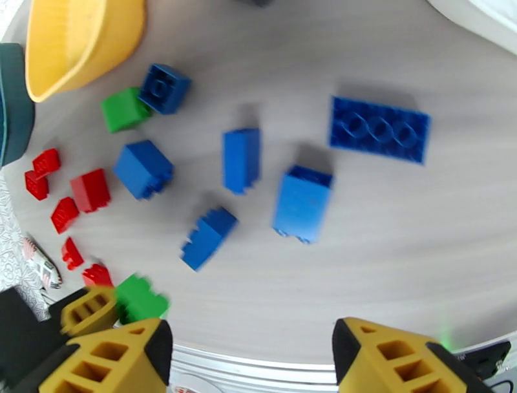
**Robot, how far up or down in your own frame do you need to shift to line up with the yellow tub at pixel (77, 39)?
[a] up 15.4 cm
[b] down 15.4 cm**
[a] up 15.4 cm

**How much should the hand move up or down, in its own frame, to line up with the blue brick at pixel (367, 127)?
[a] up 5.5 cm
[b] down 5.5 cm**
[a] up 5.5 cm

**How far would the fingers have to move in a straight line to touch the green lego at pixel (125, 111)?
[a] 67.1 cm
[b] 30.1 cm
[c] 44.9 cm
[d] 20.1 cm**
[d] 20.1 cm

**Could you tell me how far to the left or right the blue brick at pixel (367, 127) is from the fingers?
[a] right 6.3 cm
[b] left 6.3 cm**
[a] right 6.3 cm

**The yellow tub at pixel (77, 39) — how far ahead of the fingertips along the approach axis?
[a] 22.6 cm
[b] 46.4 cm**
[a] 22.6 cm

